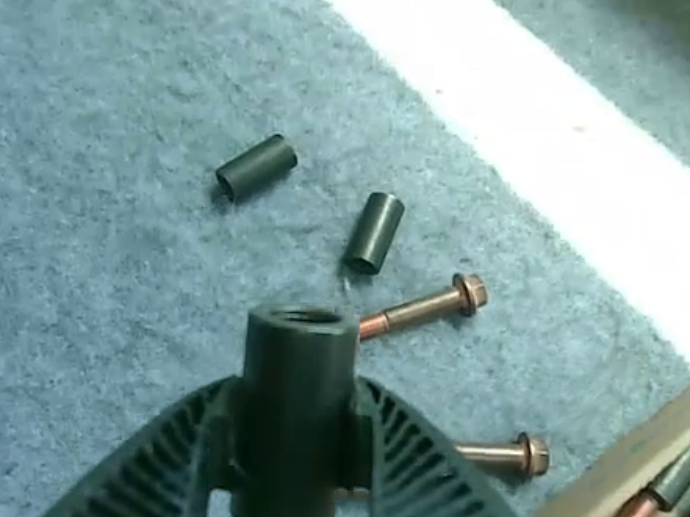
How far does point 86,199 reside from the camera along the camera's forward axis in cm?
31.3

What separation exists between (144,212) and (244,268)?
5.2cm

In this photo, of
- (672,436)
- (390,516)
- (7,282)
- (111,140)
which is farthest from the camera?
(111,140)

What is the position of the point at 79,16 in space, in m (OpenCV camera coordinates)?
(-0.130, -0.118, 0.345)

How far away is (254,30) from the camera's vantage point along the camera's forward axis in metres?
0.357

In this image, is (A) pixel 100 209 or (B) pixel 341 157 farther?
(B) pixel 341 157

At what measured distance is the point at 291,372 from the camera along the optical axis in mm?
116

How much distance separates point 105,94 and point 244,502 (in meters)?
0.262

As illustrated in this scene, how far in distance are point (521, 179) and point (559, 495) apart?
0.147 m

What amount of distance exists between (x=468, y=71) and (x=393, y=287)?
12.6 centimetres

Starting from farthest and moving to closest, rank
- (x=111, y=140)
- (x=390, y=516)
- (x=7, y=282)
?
1. (x=111, y=140)
2. (x=7, y=282)
3. (x=390, y=516)

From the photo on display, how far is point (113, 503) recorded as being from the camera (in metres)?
0.091

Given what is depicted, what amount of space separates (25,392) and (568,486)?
227 mm

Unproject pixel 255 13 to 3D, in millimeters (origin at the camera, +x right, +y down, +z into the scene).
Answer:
(-45, -125, 360)

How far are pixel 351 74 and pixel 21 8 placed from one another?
0.537 ft

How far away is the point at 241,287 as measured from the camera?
1.016 ft

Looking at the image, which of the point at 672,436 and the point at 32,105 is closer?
the point at 672,436

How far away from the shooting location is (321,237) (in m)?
0.323

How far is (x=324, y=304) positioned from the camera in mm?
312

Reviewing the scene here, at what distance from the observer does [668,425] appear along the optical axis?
0.932ft

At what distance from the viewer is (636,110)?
0.373m

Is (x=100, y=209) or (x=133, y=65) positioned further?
(x=133, y=65)

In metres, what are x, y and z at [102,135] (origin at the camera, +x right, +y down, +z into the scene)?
(-0.112, -0.057, 0.325)
